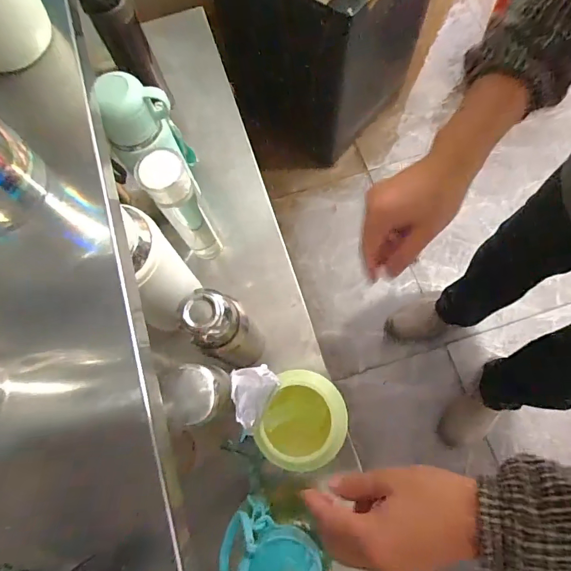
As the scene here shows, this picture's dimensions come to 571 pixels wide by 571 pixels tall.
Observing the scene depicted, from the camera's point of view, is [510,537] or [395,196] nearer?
[510,537]

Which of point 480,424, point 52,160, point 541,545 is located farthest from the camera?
point 480,424

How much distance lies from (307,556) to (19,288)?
374 mm

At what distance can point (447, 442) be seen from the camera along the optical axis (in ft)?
3.35

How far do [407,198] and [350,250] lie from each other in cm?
80.2

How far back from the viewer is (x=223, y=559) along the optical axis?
1.296 ft

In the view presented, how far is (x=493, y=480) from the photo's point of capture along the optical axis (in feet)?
0.94

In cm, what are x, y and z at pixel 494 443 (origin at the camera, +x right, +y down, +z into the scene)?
(55.6, 42.0, 105.1)

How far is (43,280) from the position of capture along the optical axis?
39.6 cm

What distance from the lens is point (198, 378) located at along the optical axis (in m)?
0.37

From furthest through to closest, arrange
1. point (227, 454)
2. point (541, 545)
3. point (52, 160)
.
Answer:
point (227, 454)
point (52, 160)
point (541, 545)

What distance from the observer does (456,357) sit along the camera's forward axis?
1.10 metres

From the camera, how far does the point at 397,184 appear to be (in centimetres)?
39.3

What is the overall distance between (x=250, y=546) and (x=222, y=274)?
40.7 cm

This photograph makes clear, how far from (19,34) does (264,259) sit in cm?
43.5

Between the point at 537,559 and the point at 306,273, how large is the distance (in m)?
0.93

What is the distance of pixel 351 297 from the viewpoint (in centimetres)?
111.7

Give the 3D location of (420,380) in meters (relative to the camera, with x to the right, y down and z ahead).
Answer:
(0.370, 0.260, 1.085)

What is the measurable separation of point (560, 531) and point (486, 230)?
112.9cm

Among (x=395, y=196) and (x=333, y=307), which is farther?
(x=333, y=307)

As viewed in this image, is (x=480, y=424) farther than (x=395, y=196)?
Yes

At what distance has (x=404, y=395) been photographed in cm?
107.5

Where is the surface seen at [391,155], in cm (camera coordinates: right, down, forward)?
(34.4, -42.0, 127.6)
